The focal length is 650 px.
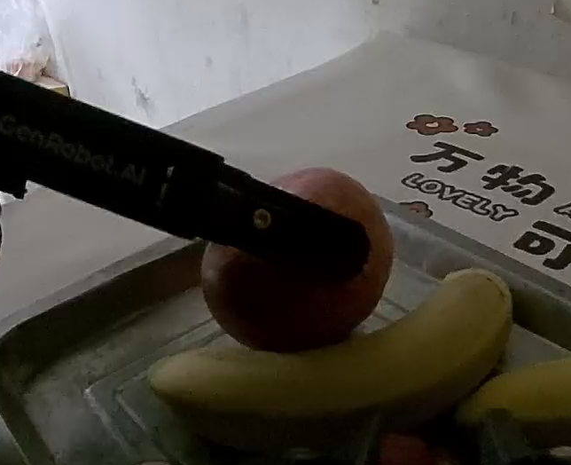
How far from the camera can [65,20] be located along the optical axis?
3.862 ft

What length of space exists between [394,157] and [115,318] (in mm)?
190

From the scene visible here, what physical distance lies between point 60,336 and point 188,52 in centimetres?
70.0

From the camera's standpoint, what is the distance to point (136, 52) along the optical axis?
39.34 inches

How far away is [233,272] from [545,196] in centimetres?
19.6

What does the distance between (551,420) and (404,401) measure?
0.043m

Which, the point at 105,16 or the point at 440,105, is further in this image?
the point at 105,16

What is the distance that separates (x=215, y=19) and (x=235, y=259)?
0.667 m

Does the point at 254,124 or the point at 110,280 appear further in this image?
the point at 254,124

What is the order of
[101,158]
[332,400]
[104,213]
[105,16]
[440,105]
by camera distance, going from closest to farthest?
[101,158]
[332,400]
[104,213]
[440,105]
[105,16]

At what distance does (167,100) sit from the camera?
982 mm

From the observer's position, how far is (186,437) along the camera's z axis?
205mm

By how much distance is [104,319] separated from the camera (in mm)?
254

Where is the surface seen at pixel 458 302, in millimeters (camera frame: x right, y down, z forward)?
(57, 23, 210)

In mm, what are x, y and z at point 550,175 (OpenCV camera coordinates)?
(143, -32, 336)

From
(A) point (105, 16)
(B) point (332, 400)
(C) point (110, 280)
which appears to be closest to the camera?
(B) point (332, 400)

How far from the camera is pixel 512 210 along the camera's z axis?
0.309 metres

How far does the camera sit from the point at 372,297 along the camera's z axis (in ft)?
0.659

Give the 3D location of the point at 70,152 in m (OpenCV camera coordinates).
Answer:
(-0.046, -0.017, 0.135)

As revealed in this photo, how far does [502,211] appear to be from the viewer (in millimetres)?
310

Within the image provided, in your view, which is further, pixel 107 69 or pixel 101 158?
pixel 107 69

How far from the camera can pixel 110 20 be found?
1.030m

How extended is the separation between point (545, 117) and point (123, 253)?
0.276 m
